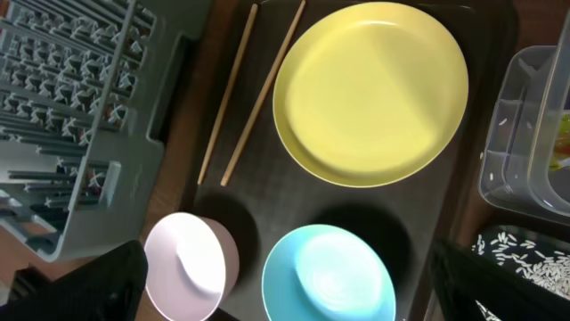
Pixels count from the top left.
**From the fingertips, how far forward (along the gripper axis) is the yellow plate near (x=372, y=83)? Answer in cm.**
23.1 centimeters.

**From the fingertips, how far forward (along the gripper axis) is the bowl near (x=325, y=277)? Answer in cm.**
14.8 centimeters.

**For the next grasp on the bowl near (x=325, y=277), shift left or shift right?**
Right.

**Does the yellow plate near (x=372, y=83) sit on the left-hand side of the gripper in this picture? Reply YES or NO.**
NO.

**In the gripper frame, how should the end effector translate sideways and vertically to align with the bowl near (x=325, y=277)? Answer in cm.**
Right: 4.3 centimeters / down: 16.2 centimeters.

